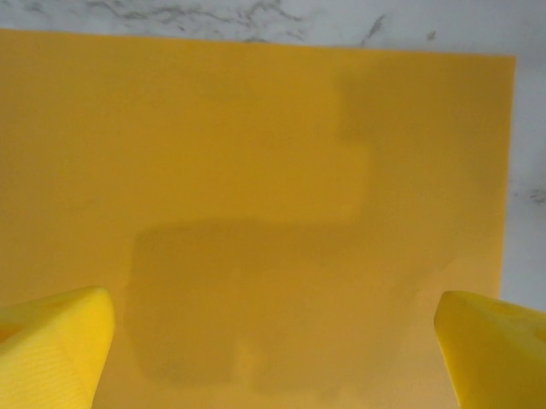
- How far is the paper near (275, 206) in front of your fingers, counting only the direction they point? In cm, please.
- About 4.1 centimeters, forward only.
- Find how much the paper is above or below the end effector axis, per the wrist camera. In cm, please.
- Roughly 0.9 centimeters up.
